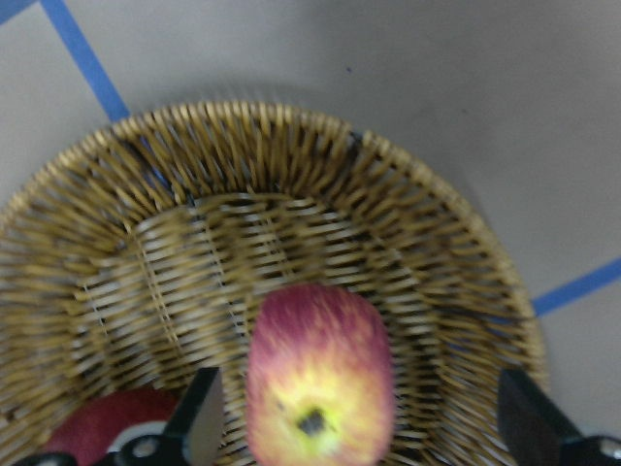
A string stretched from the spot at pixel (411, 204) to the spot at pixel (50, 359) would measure 18 centimeters.
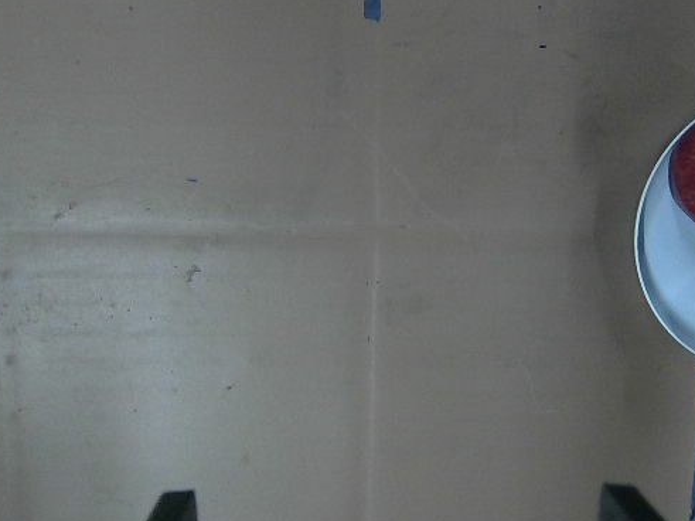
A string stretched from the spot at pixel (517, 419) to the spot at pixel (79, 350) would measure 30 centimeters.
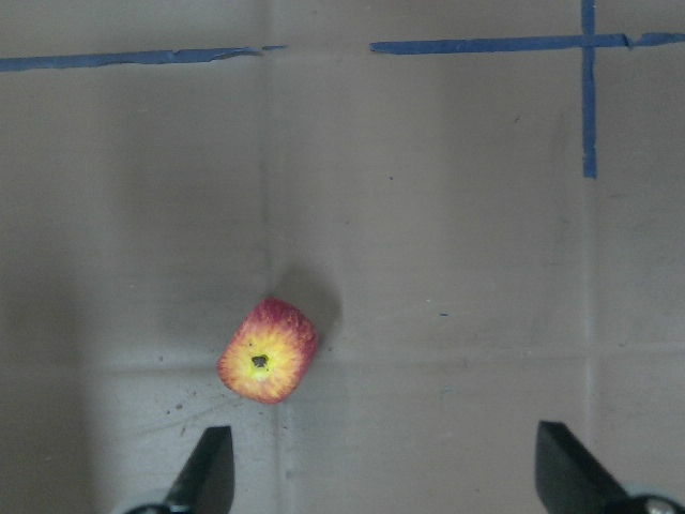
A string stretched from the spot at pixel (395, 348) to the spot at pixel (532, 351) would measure 11 centimeters.
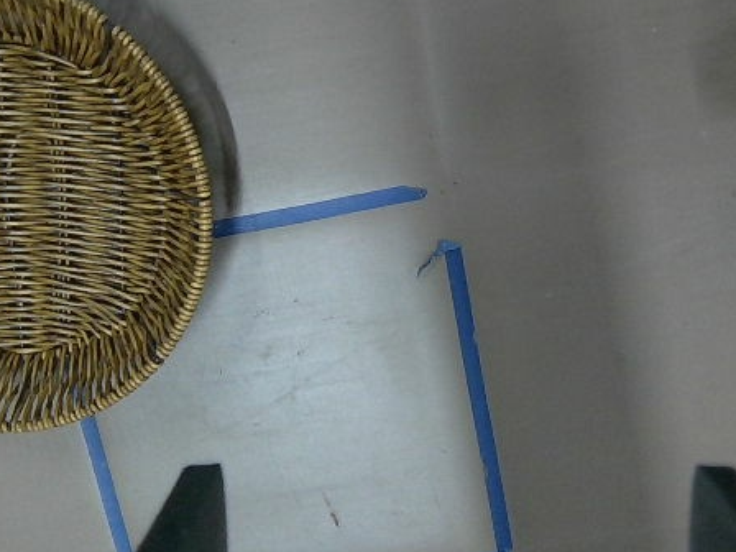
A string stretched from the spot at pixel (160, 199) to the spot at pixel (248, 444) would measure 16 centimeters.
